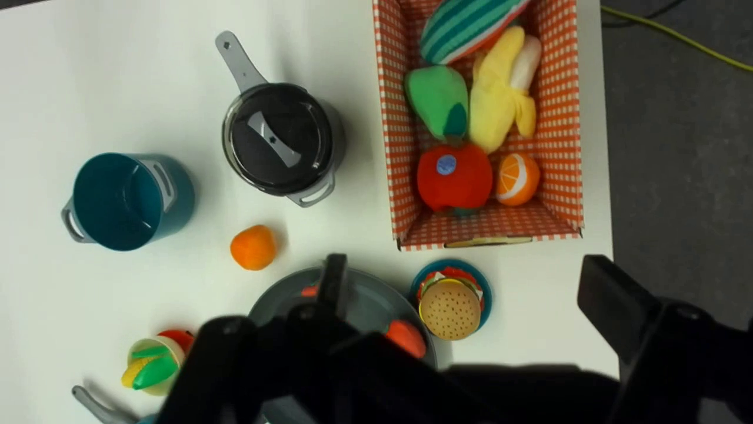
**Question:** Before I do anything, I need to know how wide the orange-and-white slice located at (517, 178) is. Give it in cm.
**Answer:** 4.4 cm or so.

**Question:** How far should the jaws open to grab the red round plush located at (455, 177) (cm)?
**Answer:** I'd say 8.1 cm.

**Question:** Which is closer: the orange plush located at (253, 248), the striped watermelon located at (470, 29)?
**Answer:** The striped watermelon is in front.

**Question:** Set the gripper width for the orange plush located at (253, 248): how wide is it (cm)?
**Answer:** I'd put it at 6.0 cm.

